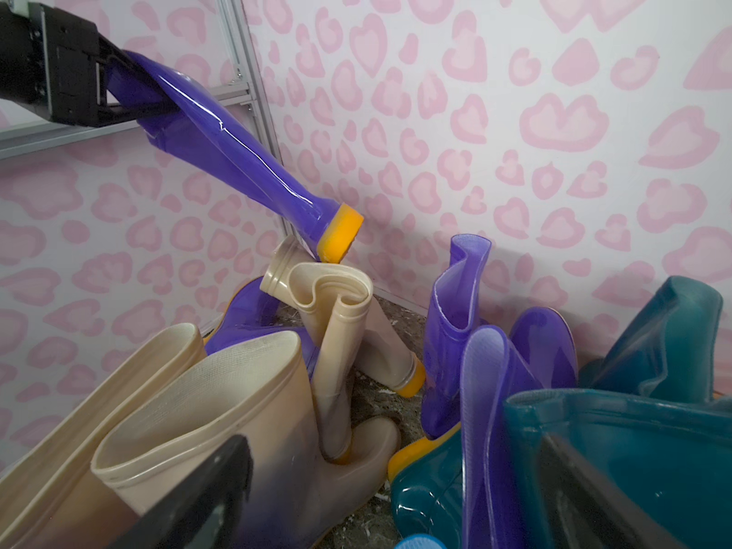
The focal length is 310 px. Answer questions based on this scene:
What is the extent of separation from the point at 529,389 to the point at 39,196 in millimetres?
696

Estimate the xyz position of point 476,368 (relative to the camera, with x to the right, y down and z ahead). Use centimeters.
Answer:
(7.3, 5.8, 19.7)

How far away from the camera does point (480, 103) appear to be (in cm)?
42.7

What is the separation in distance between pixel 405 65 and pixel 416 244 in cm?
29.2

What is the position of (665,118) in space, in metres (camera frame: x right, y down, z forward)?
(0.330, -0.160, 0.312)

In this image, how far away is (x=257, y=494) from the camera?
26.3 centimetres

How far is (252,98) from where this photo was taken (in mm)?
664

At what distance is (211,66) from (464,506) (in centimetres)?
75.2

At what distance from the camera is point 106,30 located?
1.638 ft

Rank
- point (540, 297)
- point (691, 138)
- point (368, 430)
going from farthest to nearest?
point (540, 297) > point (368, 430) > point (691, 138)

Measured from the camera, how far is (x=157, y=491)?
0.222m

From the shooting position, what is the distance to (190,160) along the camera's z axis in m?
0.344

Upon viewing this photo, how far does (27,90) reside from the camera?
0.226 m

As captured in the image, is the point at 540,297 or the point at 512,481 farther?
the point at 540,297

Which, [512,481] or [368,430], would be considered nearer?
[512,481]

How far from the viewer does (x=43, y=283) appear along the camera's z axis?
1.753ft

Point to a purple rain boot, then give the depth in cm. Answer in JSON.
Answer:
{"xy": [221, 142], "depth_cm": 30.1}

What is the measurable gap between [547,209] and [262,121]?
0.603 m
